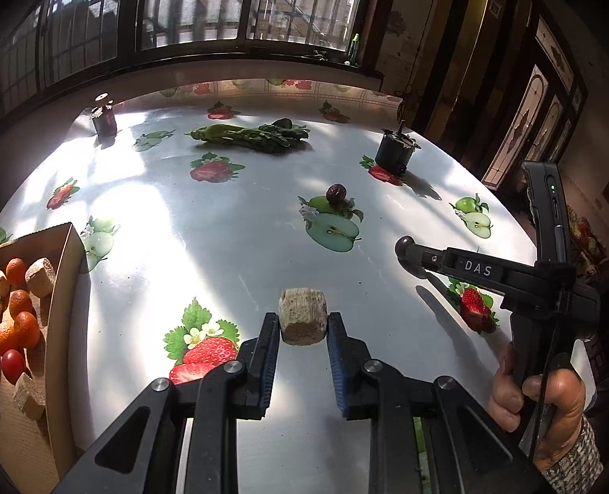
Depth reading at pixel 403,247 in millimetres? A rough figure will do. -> Roughly 225 mm.
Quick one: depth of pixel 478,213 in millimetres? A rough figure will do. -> Roughly 337 mm.
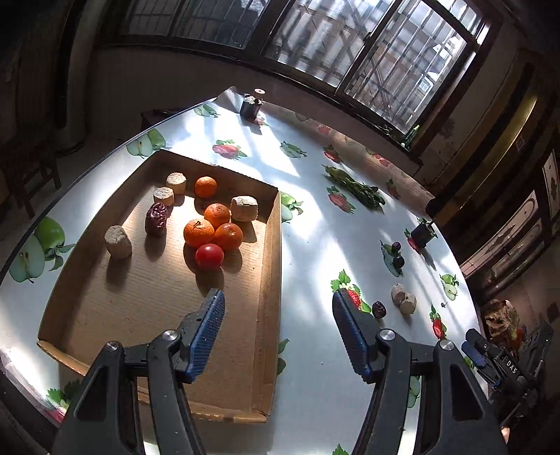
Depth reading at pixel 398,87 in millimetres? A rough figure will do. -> Roughly 1025 mm.
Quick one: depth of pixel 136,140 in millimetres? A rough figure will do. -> Roughly 276 mm.
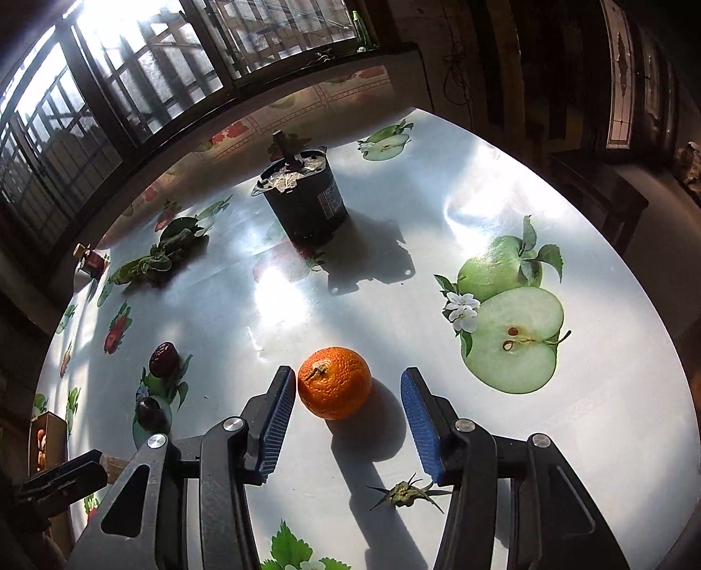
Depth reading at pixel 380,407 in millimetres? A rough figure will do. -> Roughly 127 mm.
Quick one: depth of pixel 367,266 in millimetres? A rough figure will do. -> Roughly 184 mm.
